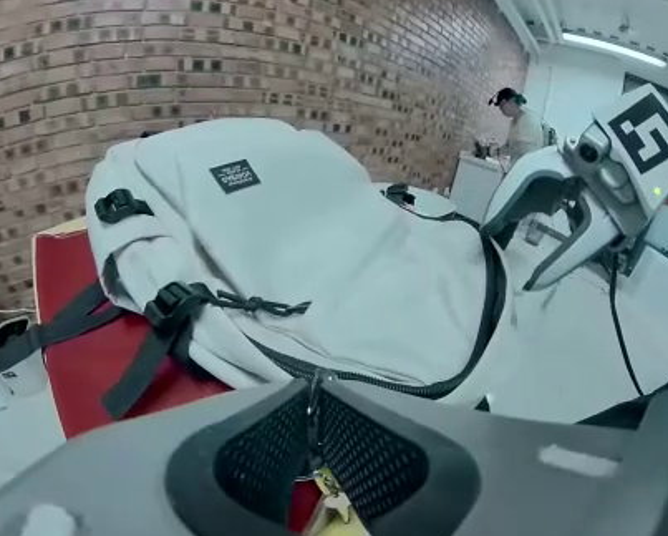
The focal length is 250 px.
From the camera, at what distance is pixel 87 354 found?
150 mm

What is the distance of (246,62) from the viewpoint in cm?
81.4

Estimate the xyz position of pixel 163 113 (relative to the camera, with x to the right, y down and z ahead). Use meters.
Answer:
(-0.642, -0.591, 0.732)

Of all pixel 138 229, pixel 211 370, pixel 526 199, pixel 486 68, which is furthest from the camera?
pixel 486 68

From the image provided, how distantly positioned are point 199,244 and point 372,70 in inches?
60.54

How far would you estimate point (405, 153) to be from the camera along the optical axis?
1.744m

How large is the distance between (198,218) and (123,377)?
131 mm

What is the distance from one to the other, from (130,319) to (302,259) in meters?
0.177

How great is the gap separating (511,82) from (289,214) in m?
3.808

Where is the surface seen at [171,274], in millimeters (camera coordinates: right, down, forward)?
(-120, 6, 164)

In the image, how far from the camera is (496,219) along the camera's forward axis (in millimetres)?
218

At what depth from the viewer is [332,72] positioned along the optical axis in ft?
3.515

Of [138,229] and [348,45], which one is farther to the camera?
[348,45]

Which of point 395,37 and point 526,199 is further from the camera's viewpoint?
point 395,37

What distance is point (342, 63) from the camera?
1073 millimetres

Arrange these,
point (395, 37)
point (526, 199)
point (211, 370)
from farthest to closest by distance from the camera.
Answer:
point (395, 37) → point (526, 199) → point (211, 370)

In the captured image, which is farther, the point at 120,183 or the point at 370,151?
the point at 370,151

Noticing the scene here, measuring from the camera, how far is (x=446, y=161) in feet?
7.156

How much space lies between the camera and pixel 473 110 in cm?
206.0

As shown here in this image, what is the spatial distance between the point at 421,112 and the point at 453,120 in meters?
0.529

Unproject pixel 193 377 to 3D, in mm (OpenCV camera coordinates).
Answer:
(-104, 84, 164)

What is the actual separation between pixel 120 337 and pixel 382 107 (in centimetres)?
168.4

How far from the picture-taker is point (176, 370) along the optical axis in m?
0.164
